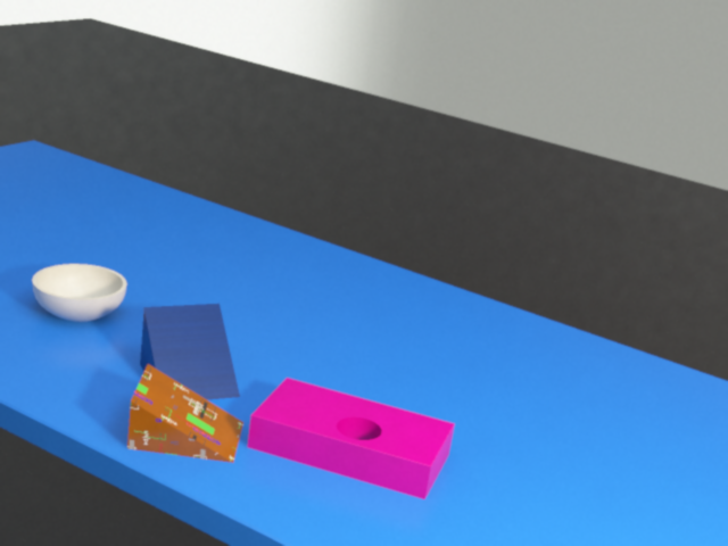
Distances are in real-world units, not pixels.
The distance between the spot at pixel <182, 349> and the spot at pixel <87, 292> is 215 mm.
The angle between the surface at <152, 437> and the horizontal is 90 degrees.
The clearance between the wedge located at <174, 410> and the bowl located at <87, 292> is 178 mm.
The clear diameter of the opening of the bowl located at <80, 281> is 94 mm.
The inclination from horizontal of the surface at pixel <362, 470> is 90 degrees.
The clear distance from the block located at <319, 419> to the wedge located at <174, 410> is 9 mm.
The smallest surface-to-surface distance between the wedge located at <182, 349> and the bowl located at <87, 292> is 89 mm.
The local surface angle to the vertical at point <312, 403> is 90 degrees.
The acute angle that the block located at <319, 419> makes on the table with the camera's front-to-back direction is 75 degrees.
